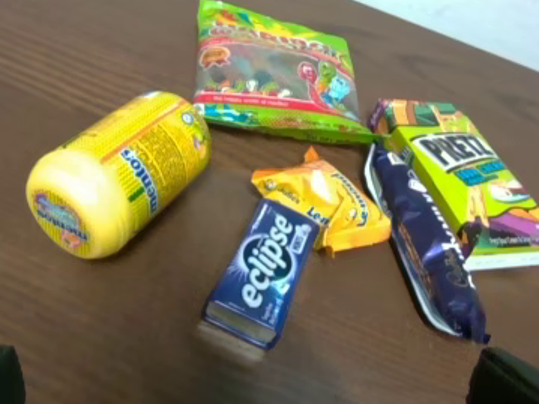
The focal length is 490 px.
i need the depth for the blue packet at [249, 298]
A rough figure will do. 236 mm.
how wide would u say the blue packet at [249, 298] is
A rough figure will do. 34 mm.
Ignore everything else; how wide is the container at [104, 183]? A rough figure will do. 52 mm.
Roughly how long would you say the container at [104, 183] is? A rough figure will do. 99 mm.
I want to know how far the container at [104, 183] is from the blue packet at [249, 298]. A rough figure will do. 87 mm.
